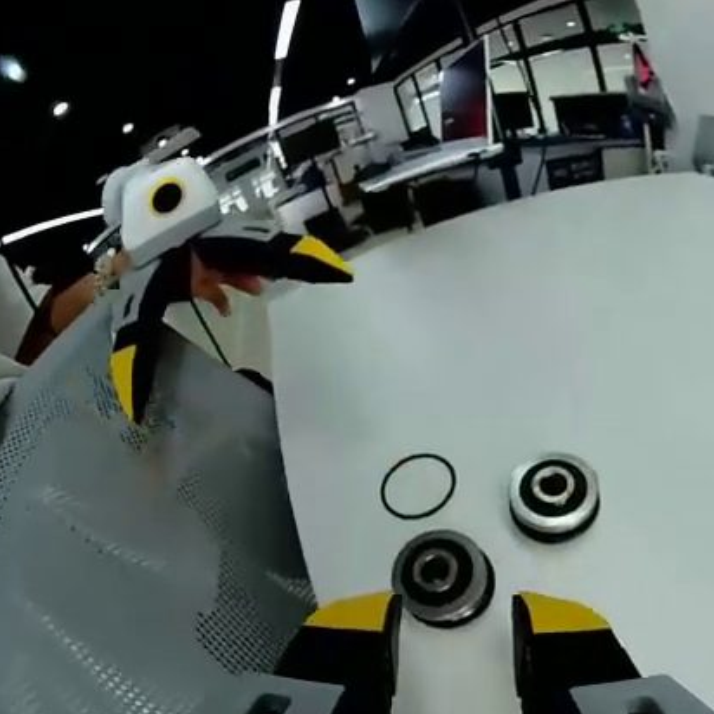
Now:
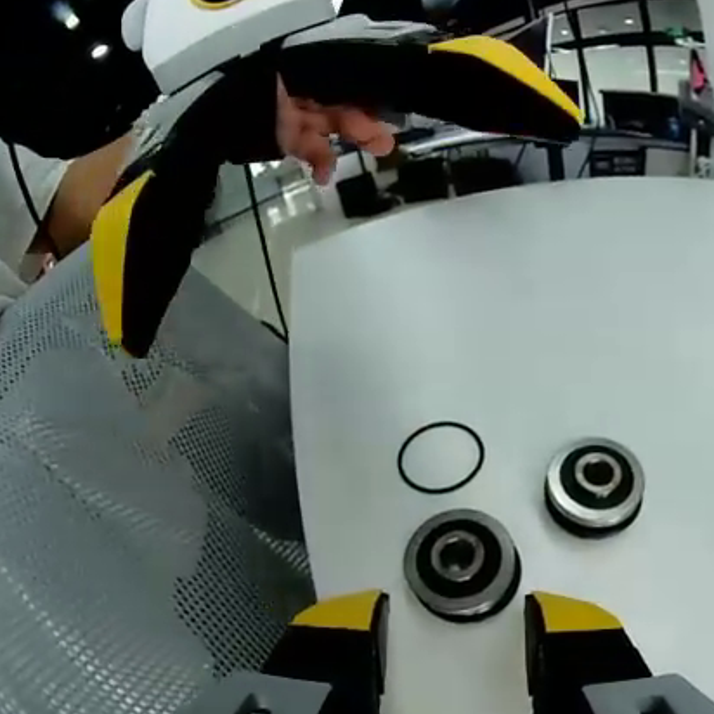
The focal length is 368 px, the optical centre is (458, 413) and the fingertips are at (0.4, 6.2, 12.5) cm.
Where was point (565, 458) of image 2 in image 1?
[524, 474]
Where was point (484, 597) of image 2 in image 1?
[462, 604]
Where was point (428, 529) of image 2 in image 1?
[410, 549]
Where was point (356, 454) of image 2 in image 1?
[344, 490]
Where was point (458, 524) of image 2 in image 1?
[434, 543]
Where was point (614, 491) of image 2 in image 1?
[569, 499]
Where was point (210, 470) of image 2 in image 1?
[217, 518]
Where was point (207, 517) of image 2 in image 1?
[219, 559]
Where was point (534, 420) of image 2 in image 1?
[498, 442]
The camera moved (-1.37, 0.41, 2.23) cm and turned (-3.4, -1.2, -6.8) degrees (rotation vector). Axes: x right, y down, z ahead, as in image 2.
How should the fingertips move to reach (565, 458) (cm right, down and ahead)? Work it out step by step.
Match in image 1: (524, 474)
Lens distortion: too large to triangulate
Estimated depth ≈ 15.1 cm
Right of the camera ≈ 4.6 cm
Down from the camera ≈ 1.9 cm
Offset = (right, down, depth) − fingertips = (4.6, 1.9, 15.1) − (0.4, 6.2, 12.5) = (4.2, -4.3, 2.6) cm
Between the fingers? no
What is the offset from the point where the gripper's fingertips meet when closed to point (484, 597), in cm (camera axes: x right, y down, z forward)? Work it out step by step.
Match in image 1: (462, 604)
Lens distortion: too large to triangulate
Estimated depth ≈ 11.7 cm
Right of the camera ≈ 0.9 cm
Down from the camera ≈ 6.4 cm
Offset = (right, down, depth) − fingertips = (0.9, 6.4, 11.7) − (0.4, 6.2, 12.5) = (0.5, 0.2, -0.8) cm
Between the fingers? yes
